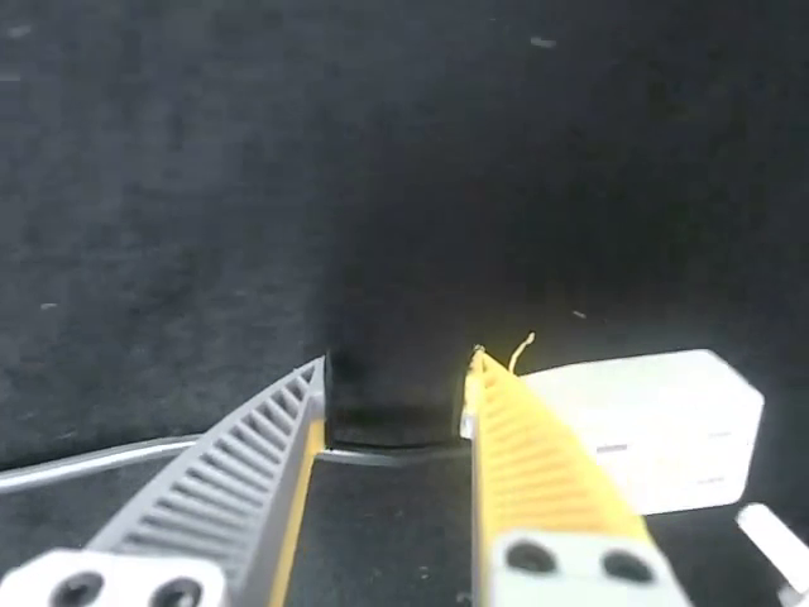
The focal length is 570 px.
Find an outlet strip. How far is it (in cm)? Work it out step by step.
Location: (645, 424)
Edge pixels: (639, 357), (657, 513)
Size in the image = √((657 − 639)² + (513 − 357)²) = 157 px
Real size ≈ 3.1 cm
Distance from the camera = focal length × real size / size in the image = 570 × 3.1 / 157 = 11.3 cm
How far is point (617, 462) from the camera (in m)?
0.11
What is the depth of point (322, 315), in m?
0.12
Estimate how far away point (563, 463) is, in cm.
8.9
